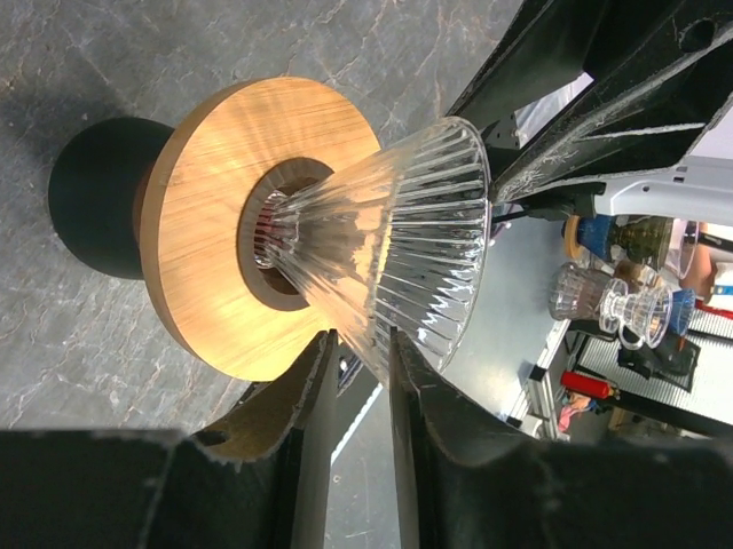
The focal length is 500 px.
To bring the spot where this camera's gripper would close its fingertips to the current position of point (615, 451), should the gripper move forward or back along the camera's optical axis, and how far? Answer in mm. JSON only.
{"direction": "back", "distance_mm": 117}

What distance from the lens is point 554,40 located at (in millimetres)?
190

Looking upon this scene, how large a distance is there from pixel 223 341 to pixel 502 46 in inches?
5.97

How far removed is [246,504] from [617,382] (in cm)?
462.4

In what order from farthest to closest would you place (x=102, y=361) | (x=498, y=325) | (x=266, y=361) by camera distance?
1. (x=498, y=325)
2. (x=102, y=361)
3. (x=266, y=361)

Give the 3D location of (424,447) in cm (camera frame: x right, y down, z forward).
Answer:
(0.8, 2.4, 6.9)

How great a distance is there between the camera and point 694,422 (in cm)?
371.1

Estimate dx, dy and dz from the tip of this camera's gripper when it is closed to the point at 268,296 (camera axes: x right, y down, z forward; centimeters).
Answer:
(-3.6, -1.0, 4.2)

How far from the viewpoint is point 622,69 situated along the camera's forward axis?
161 mm

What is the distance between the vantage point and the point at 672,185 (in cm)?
44.9

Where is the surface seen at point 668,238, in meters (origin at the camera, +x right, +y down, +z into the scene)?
(0.470, -0.056, 0.765)

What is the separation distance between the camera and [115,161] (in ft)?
0.75

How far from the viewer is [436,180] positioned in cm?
18.0

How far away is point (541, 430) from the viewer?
38.18 inches

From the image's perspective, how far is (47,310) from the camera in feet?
0.86

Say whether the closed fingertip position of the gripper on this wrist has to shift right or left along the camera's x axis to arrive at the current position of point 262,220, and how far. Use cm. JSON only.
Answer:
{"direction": "left", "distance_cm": 3.7}

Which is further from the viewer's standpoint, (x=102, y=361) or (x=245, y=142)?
(x=102, y=361)

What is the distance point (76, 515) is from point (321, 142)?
0.18m

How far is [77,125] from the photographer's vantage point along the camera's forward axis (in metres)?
0.26

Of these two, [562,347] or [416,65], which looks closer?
[416,65]

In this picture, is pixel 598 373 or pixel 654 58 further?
pixel 598 373

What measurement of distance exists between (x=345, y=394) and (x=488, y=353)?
33.1 centimetres

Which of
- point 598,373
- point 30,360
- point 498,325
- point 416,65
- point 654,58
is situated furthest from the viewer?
point 598,373

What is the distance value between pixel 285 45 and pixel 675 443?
36.7cm

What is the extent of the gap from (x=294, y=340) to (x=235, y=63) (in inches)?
8.15

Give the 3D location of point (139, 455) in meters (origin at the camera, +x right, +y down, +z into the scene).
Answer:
(-0.015, 0.012, 0.032)

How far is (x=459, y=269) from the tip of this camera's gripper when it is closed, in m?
0.06
